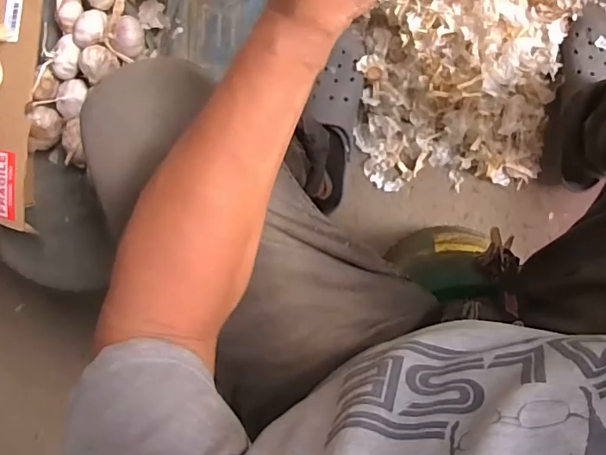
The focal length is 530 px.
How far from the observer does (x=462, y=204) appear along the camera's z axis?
0.830m

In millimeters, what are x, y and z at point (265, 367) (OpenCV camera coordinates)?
(-33, 114, 421)

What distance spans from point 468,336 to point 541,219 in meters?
0.498

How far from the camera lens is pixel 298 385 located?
427 millimetres

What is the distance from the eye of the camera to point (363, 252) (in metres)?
0.460

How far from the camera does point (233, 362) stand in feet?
1.392

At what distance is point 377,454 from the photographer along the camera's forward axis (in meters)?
0.265

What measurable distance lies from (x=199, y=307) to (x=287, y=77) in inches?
6.13

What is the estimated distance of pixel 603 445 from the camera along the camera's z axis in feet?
0.745

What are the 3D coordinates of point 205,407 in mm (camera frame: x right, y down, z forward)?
(-61, 108, 300)

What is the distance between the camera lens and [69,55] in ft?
1.750

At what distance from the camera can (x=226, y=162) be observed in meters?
0.297

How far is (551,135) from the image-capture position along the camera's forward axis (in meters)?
0.756

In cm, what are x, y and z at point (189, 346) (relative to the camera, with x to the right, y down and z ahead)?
(-7.8, 8.0, 34.6)
